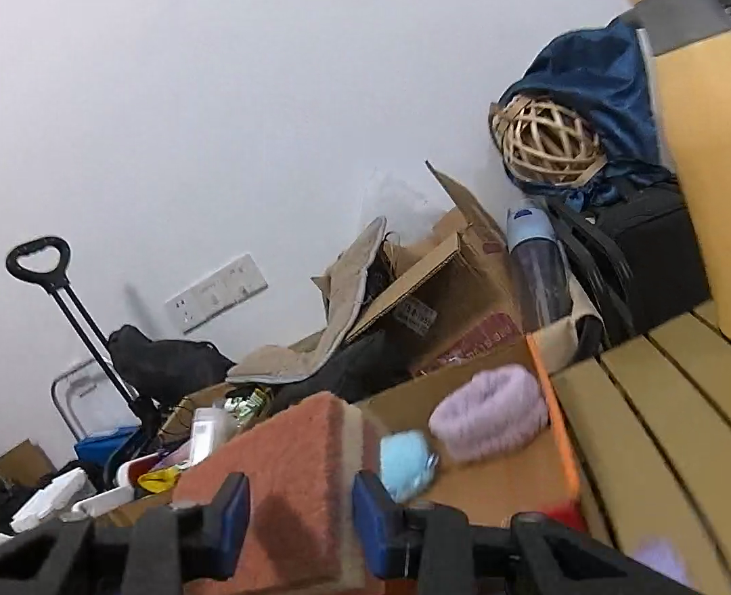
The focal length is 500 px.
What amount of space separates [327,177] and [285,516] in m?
0.949

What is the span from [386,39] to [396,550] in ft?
3.368

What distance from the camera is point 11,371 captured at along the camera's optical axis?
4.078ft

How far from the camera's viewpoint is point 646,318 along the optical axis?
46.7cm

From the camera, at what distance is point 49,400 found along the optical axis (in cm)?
125.4

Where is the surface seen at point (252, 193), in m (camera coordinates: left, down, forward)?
(0.237, -0.227, 1.054)

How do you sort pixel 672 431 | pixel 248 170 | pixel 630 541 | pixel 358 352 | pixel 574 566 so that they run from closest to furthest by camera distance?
1. pixel 574 566
2. pixel 630 541
3. pixel 672 431
4. pixel 358 352
5. pixel 248 170

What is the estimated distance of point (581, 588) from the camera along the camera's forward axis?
0.059 m

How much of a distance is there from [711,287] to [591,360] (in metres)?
0.147

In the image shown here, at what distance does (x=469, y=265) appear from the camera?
658 millimetres

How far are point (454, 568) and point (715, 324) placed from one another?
0.465 meters

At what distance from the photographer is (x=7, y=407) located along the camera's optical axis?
1282 mm

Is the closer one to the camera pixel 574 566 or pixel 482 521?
pixel 574 566

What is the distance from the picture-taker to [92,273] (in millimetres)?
1139

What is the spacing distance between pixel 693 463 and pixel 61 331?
1392mm

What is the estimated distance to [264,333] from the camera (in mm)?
1140

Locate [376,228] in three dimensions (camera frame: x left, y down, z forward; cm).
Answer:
(-1.9, -11.1, 81.5)

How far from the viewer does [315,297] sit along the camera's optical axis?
3.613 ft

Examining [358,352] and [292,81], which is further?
[292,81]

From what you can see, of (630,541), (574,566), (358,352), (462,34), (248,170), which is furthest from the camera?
(248,170)

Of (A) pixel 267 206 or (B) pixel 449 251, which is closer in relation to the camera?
(B) pixel 449 251

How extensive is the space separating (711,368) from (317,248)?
83.6 centimetres

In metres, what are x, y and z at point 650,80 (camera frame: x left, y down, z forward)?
(-0.540, -0.418, 0.773)
